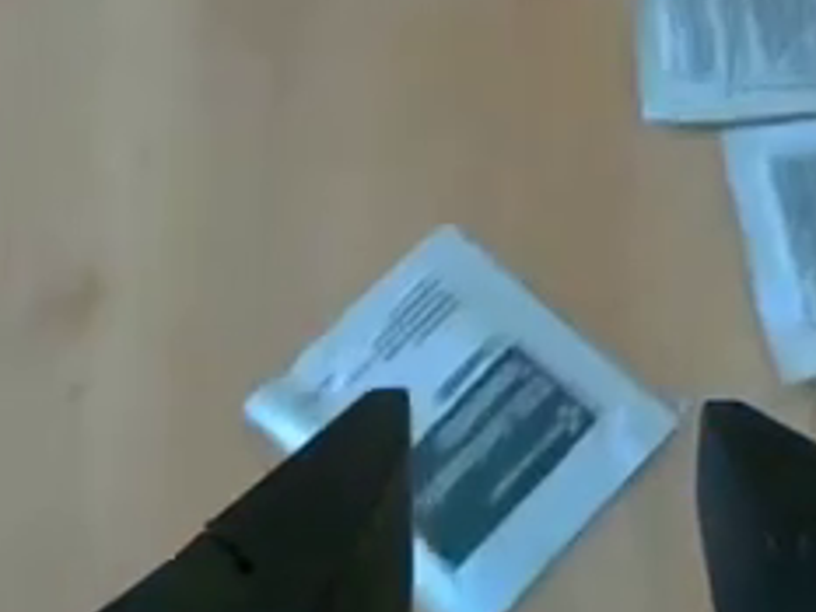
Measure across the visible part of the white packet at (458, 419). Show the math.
Physical size ~ 5.6 cm
Edges: (352, 313), (577, 538)
Apparent size = sqrt((577 - 352)**2 + (538 - 313)**2) = 318 px
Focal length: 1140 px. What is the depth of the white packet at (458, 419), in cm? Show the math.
Depth = focal length * physical size / apparent size = 1140 * 5.6 / 318 = 20.1 cm
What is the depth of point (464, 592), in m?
0.189
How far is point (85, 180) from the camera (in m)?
0.217
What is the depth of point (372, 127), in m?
0.222
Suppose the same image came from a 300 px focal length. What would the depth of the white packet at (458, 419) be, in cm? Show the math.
Depth = focal length * physical size / apparent size = 300 * 5.6 / 318 = 5.3 cm
